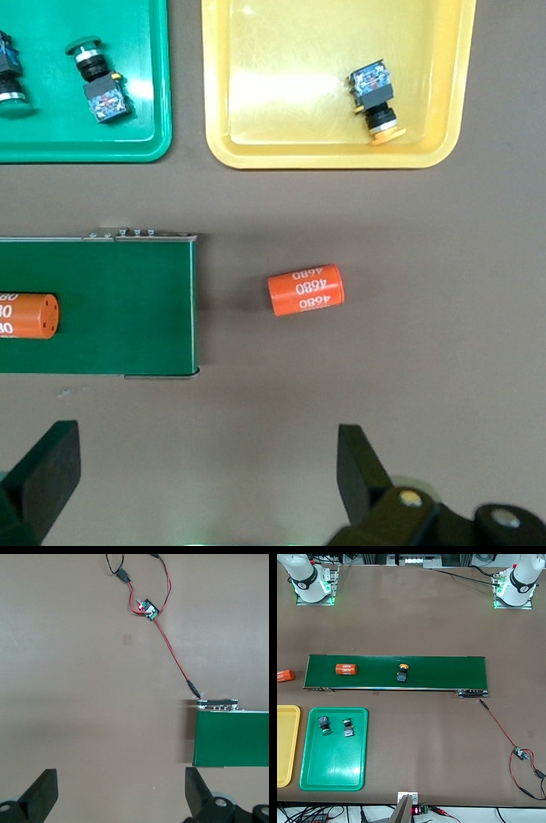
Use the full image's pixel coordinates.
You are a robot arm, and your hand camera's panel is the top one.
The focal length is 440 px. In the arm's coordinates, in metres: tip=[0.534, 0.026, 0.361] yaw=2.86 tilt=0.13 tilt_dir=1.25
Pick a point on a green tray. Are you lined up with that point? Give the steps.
Green tray: at (47, 151)
Going straight down, the gripper lands at: (230, 249)
Gap right in the image ≈ -0.195 m
Gap up in the image ≈ 0.115 m
Image right, in the arm's axes = (cos(yaw), sin(yaw)) = (cos(2.86), sin(2.86)) = (-0.961, 0.278)
Image up, in the arm's axes = (-sin(yaw), cos(yaw)) = (-0.278, -0.961)
Move = gap right * image right + gap up * image up = -0.195 * (-0.961, 0.278) + 0.115 * (-0.278, -0.961) = (0.155, -0.165) m
New position = tip + move = (0.534, 0.026) + (0.155, -0.165) = (0.689, -0.139) m
Length of the move = sqrt(0.155^2 + (-0.165)^2) = 0.226 m
Lined up (within 0.02 m)? 0.226 >= 0.02, so no
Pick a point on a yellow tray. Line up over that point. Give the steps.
Yellow tray: at (307, 154)
Going straight down, the gripper lands at: (230, 249)
Gap right in the image ≈ 0.085 m
Gap up in the image ≈ 0.107 m
Image right, in the arm's axes = (cos(yaw), sin(yaw)) = (cos(2.86), sin(2.86)) = (-0.961, 0.278)
Image up, in the arm's axes = (-sin(yaw), cos(yaw)) = (-0.278, -0.961)
Move = gap right * image right + gap up * image up = 0.085 * (-0.961, 0.278) + 0.107 * (-0.278, -0.961) = (-0.111, -0.079) m
New position = tip + move = (0.534, 0.026) + (-0.111, -0.079) = (0.423, -0.053) m
Length of the move = sqrt((-0.111)^2 + (-0.079)^2) = 0.136 m
Lined up already (within 0.02 m)? 0.136 >= 0.02, so no
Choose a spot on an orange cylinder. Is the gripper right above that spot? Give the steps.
Orange cylinder: at (8, 314)
Going straight down, the gripper lands at: (230, 249)
Gap right in the image ≈ -0.223 m
Gap up in the image ≈ -0.045 m
Image right, in the arm's axes = (cos(yaw), sin(yaw)) = (cos(2.86), sin(2.86)) = (-0.961, 0.278)
Image up, in the arm's axes = (-sin(yaw), cos(yaw)) = (-0.278, -0.961)
Move = gap right * image right + gap up * image up = -0.223 * (-0.961, 0.278) + (-0.045) * (-0.278, -0.961) = (0.227, -0.019) m
New position = tip + move = (0.534, 0.026) + (0.227, -0.019) = (0.761, 0.007) m
Length of the move = sqrt(0.227^2 + (-0.019)^2) = 0.228 m
Lined up (within 0.02 m)? 0.228 >= 0.02, so no
